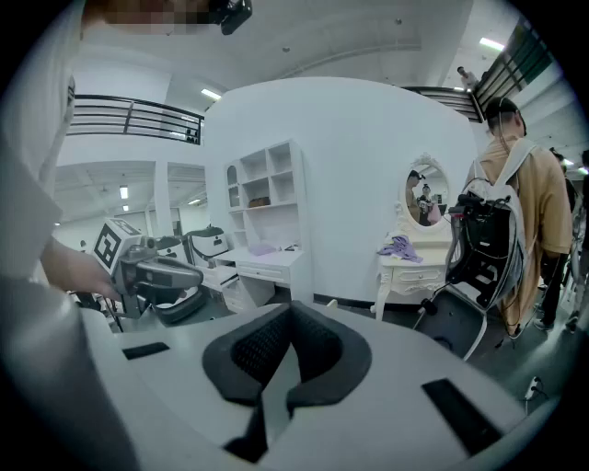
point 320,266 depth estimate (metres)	1.61
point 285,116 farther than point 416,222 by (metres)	0.39
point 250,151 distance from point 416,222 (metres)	2.17
